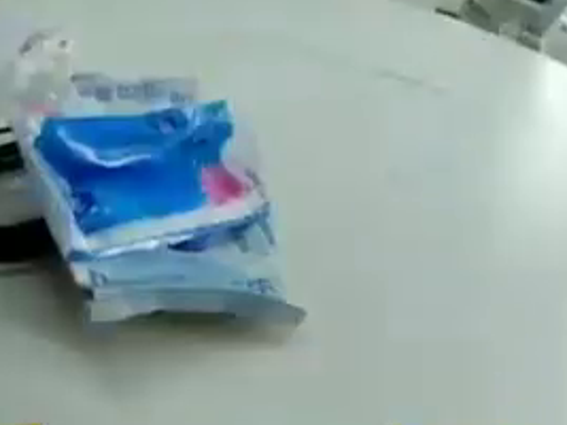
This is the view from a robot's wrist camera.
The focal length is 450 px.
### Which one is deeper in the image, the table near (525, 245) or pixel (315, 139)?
Pixel (315, 139) is the more distant one.

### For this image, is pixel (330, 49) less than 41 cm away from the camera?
no

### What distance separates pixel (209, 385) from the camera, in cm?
Roughly 18.5 cm from the viewpoint.

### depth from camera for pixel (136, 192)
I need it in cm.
It's about 21.1 cm away.

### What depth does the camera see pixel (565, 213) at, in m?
That's 0.370 m.

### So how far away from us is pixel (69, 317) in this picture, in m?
Depth: 0.193 m.

